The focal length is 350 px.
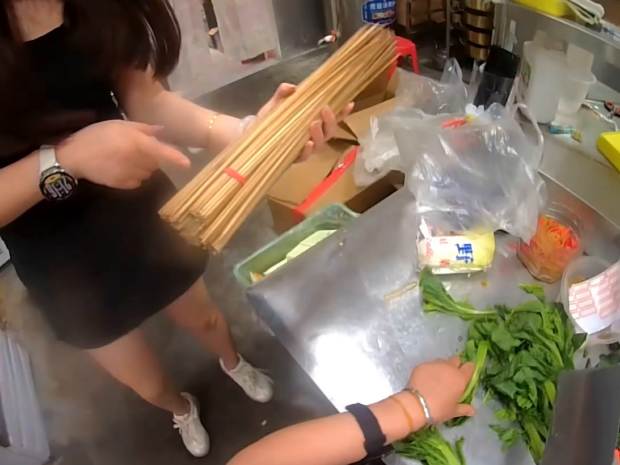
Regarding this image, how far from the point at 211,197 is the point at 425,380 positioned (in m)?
0.344

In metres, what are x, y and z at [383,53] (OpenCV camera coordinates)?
(0.107, -0.257, 0.446)

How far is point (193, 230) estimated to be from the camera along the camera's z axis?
1.150 feet

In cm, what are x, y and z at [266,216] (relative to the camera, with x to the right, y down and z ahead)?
(-20.3, -7.3, 159.8)

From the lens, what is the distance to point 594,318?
460 millimetres

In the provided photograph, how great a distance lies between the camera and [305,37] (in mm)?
2858

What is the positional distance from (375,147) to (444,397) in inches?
43.10

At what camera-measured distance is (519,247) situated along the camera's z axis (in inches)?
24.53

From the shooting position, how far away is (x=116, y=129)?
328mm

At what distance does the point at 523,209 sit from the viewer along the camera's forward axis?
0.529 m

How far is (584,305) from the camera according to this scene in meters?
0.478

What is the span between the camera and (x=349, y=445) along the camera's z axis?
13.45 inches

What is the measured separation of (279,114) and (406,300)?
0.391 m

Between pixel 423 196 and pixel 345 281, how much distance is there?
0.209 meters

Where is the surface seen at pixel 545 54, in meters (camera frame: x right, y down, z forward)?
(0.520, -0.384, 0.556)

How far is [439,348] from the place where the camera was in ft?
1.731

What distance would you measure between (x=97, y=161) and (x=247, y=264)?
2.126ft
